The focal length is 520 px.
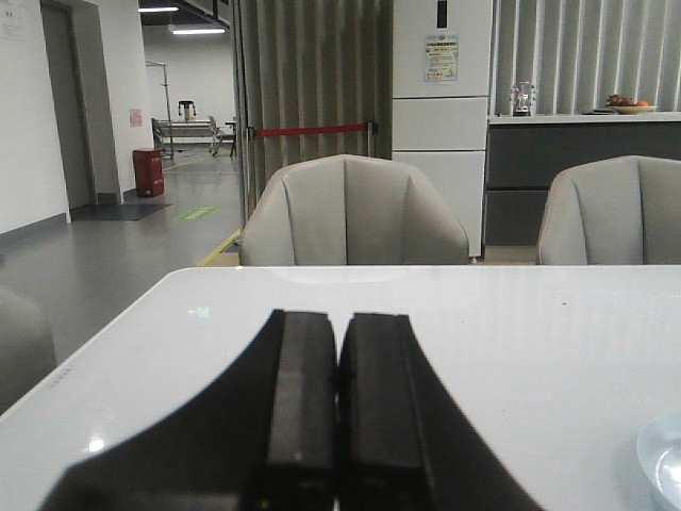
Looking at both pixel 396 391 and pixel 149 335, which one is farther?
pixel 149 335

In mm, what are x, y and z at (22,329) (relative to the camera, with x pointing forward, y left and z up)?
(724, 438, -135)

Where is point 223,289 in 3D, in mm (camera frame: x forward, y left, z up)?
(826, 186, -91)

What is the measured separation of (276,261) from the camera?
1.107m

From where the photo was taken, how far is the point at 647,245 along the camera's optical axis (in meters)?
1.066

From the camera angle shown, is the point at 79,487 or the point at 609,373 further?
the point at 609,373

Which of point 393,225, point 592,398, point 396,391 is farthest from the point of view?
point 393,225

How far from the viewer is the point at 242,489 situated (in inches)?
2.49

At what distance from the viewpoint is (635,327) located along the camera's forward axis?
2.130 ft

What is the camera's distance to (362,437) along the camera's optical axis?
0.247 feet

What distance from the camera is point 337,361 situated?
10.9 centimetres

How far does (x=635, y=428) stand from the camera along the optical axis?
452 millimetres

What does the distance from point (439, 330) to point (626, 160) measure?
0.701 m

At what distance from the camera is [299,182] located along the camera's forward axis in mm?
1170

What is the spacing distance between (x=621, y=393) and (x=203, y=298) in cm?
55.6

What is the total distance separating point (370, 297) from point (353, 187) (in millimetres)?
470

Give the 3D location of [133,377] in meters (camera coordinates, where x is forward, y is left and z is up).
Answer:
(0.564, 0.223, -0.156)

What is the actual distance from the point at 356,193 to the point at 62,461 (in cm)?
85.4

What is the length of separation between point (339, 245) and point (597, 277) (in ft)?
1.793

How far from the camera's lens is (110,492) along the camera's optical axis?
0.200 ft

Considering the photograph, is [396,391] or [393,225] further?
[393,225]

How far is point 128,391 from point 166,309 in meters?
0.226

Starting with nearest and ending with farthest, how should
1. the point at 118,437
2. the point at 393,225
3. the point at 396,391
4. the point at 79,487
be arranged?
the point at 79,487, the point at 396,391, the point at 118,437, the point at 393,225
